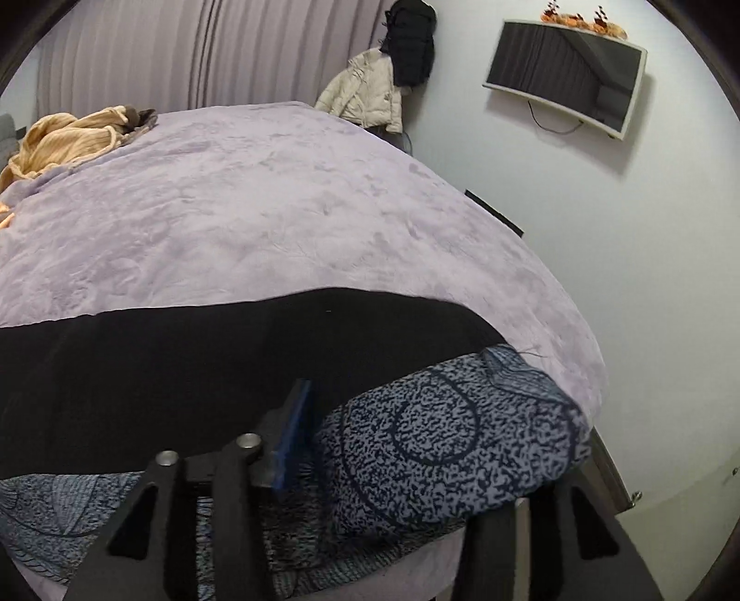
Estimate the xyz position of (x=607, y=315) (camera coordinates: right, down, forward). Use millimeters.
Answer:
(897, 3, 755)

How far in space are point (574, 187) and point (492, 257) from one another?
90.8 centimetres

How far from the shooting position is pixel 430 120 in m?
1.382

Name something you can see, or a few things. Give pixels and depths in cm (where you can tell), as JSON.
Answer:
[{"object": "wall monitor", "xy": [564, 73]}, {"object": "patterned blue bedding", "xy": [439, 438]}, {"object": "beige jacket", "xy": [366, 93], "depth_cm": 139.7}]

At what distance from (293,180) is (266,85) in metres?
1.659

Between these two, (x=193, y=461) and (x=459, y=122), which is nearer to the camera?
(x=193, y=461)

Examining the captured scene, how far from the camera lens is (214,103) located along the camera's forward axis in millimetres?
1218

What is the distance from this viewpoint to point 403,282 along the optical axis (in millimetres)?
218

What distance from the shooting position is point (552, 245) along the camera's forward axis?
93.4 cm

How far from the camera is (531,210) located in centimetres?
98.5

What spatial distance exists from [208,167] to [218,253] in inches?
10.76

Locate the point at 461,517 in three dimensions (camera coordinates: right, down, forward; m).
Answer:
(0.023, 0.047, 0.051)

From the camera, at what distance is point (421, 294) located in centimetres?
21.2

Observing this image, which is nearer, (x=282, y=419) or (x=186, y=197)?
(x=282, y=419)

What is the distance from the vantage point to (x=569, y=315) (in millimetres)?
252

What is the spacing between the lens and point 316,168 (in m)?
0.387

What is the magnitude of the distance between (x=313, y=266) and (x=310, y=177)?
0.703 feet
